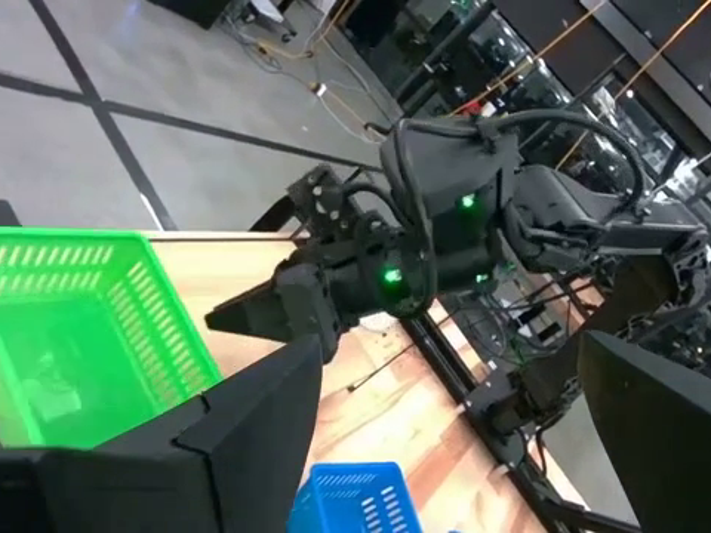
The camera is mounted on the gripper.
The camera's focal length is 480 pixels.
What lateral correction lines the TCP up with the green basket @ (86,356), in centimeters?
Looks like 22.8cm left.
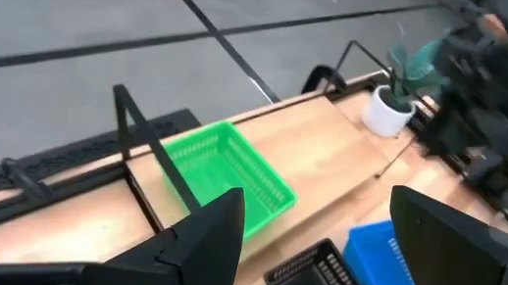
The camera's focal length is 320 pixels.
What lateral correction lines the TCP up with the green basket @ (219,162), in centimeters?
Looks like 11.1cm left.
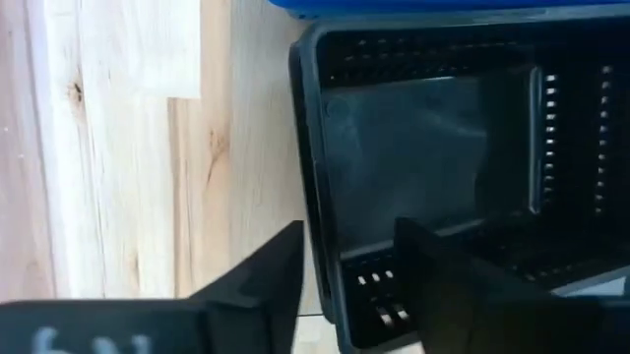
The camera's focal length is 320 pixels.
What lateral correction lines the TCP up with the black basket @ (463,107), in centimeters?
Looks like 7.7cm right.
